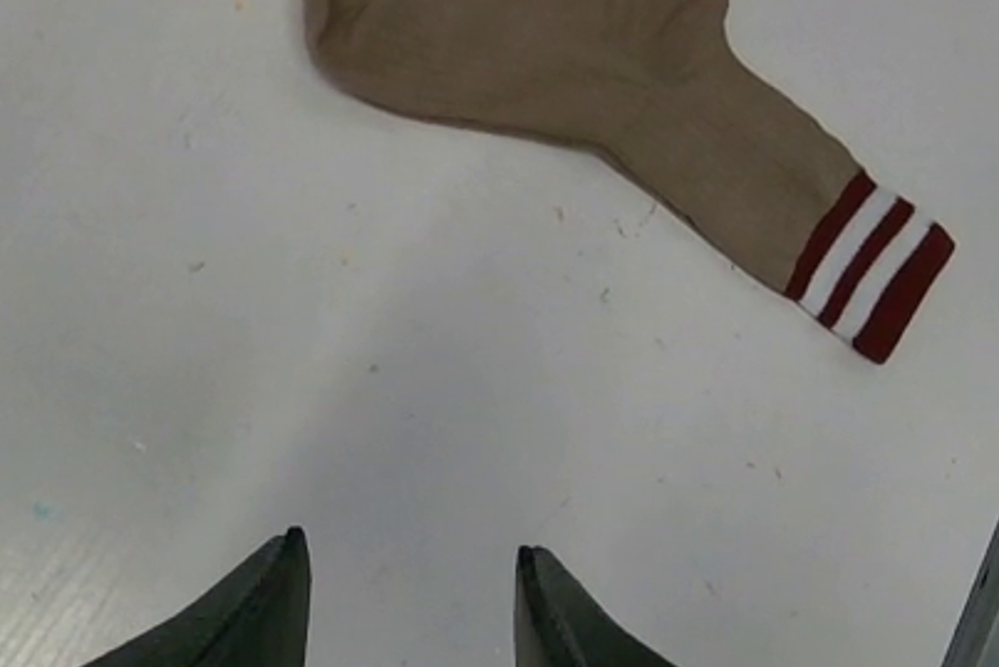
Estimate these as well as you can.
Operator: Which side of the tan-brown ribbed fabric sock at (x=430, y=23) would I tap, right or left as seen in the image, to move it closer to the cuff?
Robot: left
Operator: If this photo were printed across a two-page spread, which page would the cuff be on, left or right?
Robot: right
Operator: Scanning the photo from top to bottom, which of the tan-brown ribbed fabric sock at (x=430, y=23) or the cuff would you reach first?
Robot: the tan-brown ribbed fabric sock
